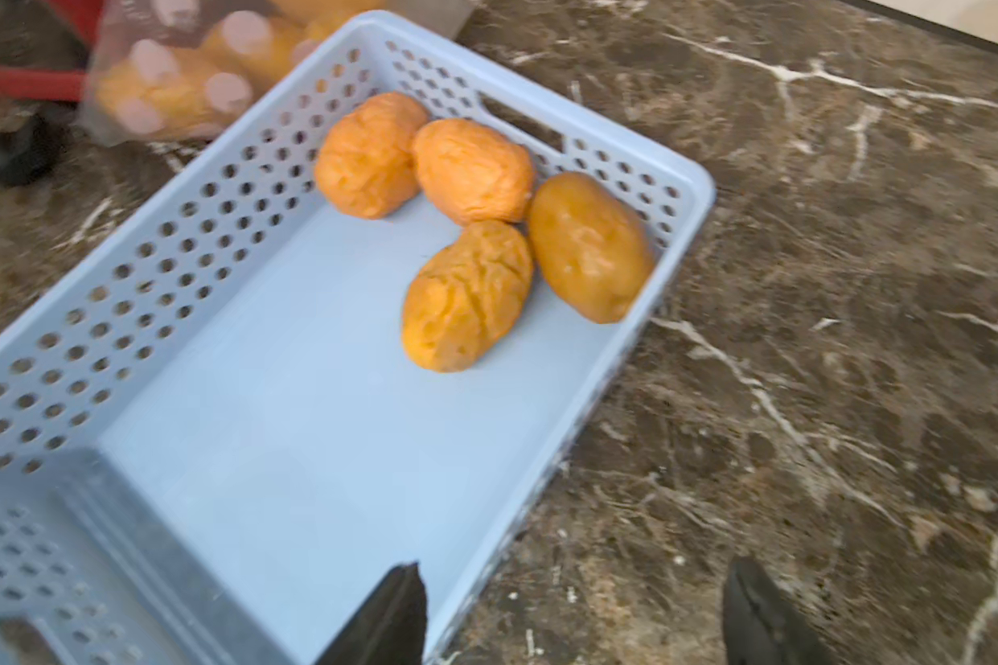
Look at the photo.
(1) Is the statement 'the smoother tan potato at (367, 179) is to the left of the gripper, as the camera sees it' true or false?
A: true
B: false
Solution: A
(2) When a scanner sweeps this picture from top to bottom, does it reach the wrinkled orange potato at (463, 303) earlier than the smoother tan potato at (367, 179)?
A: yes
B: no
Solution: B
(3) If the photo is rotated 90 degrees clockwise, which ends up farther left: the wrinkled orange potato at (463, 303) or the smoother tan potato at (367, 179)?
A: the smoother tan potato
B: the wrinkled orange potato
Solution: B
